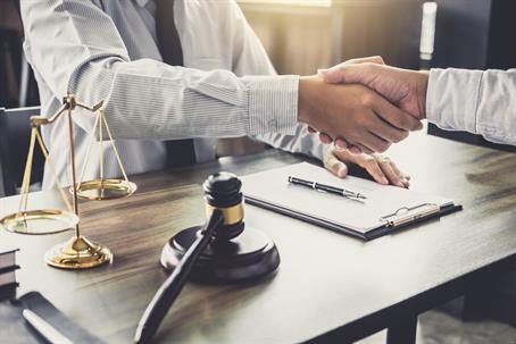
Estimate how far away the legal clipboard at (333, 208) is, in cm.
112.5
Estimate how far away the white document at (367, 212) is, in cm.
112.5
